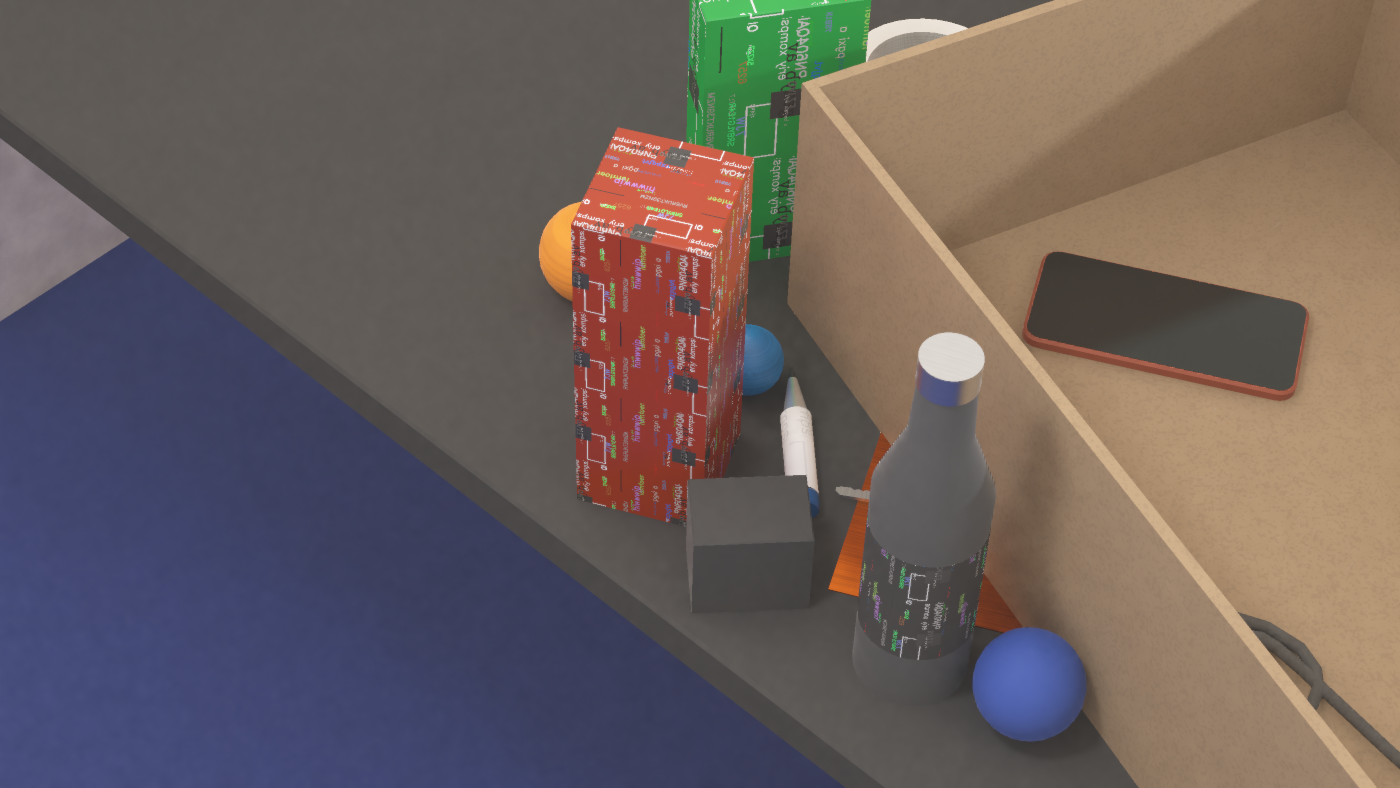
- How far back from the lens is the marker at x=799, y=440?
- approximately 1.42 meters
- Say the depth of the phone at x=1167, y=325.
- approximately 1.49 meters
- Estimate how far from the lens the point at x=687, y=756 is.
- approximately 2.02 meters
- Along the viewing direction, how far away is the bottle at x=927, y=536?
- approximately 1.23 meters
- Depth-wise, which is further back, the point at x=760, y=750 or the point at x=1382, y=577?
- the point at x=760, y=750
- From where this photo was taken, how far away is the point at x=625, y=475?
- approximately 1.39 meters
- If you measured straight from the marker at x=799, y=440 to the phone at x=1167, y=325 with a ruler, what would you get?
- approximately 0.23 meters
